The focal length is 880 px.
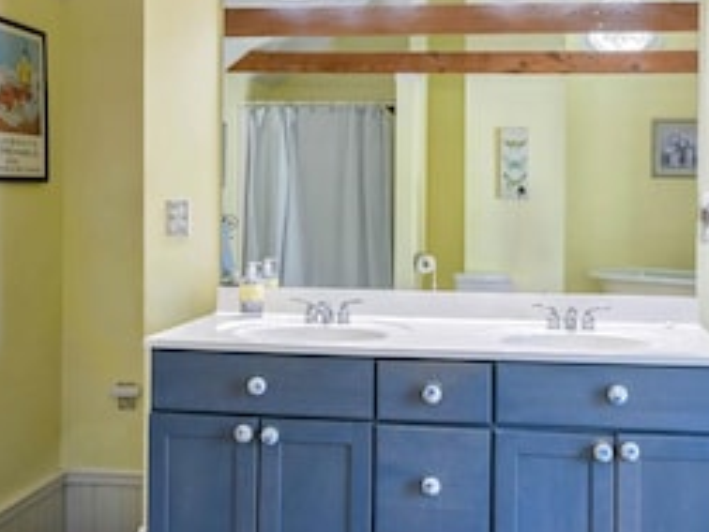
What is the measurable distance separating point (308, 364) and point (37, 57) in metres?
2.02

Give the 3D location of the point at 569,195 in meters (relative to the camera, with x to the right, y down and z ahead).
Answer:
(0.70, -0.23, 2.78)

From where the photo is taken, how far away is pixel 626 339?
2.49m

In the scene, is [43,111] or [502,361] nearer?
[502,361]

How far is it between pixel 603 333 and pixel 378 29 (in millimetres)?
1215

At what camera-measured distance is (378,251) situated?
115 inches

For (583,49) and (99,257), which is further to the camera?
(99,257)

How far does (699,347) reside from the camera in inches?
89.6

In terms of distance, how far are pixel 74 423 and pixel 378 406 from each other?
6.73 ft

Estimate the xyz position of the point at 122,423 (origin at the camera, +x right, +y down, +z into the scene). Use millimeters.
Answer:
(-966, 658, 3818)

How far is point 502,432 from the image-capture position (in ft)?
7.25

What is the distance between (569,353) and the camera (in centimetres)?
219

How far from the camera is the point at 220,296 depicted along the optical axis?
2992 millimetres

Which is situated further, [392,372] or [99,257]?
[99,257]

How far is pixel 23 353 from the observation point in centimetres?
362

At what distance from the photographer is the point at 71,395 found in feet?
12.7

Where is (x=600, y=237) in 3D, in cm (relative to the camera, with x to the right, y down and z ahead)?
(79, -9, 275)

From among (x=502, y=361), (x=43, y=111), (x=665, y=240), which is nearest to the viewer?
(x=502, y=361)

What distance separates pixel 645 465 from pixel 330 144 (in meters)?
1.43

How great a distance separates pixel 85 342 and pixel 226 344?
170cm

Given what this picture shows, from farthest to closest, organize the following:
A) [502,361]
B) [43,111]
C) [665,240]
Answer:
[43,111], [665,240], [502,361]

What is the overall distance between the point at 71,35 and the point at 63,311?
1165 millimetres

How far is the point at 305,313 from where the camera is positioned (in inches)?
114
